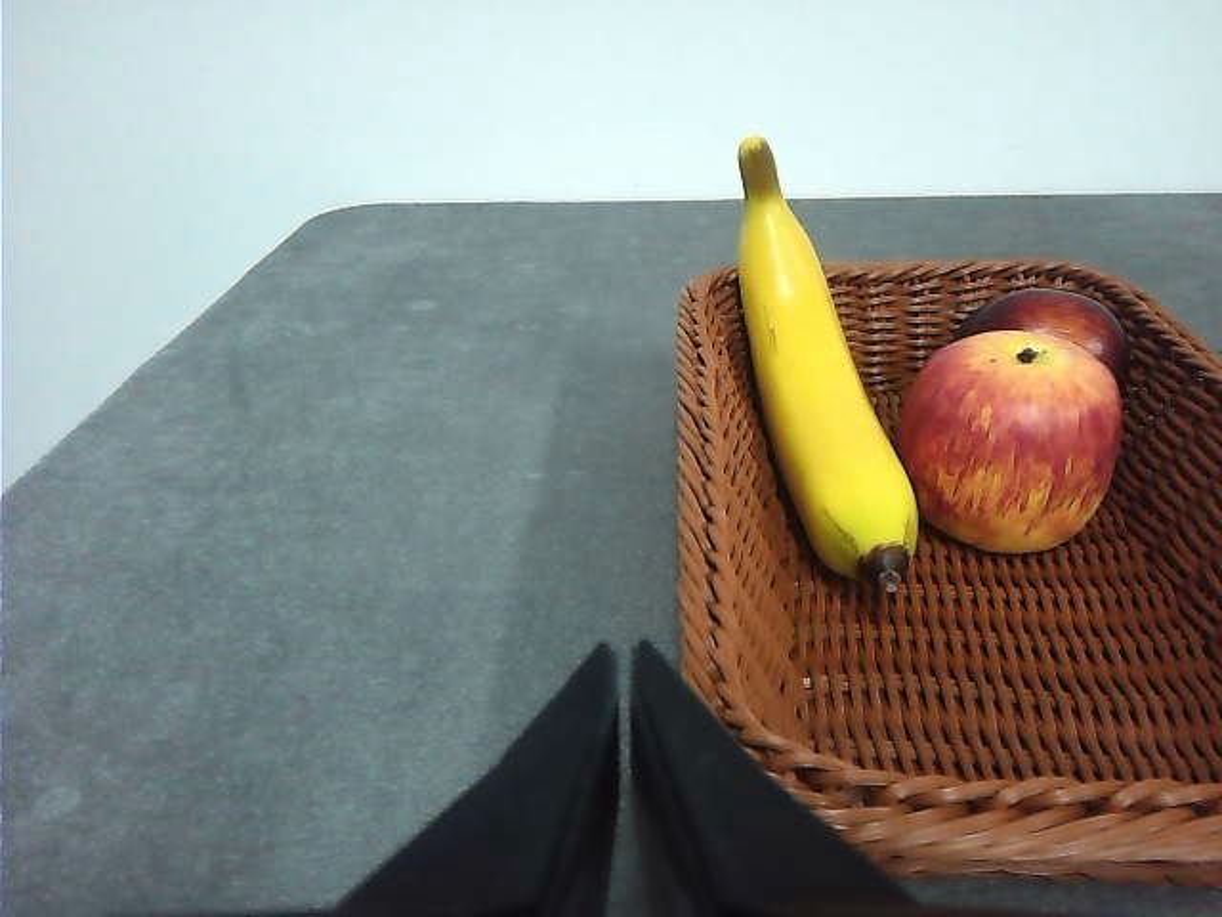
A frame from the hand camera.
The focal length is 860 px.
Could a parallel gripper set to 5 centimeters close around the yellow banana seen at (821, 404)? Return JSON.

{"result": true}

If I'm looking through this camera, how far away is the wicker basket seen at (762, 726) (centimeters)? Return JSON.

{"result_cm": 18.5}

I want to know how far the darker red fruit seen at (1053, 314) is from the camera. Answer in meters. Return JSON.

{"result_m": 0.329}

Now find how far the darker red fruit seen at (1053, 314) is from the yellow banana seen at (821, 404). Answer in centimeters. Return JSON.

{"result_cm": 9.8}

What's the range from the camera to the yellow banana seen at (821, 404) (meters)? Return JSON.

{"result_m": 0.312}

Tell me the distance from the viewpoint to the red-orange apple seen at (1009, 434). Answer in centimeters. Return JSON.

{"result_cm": 27.5}

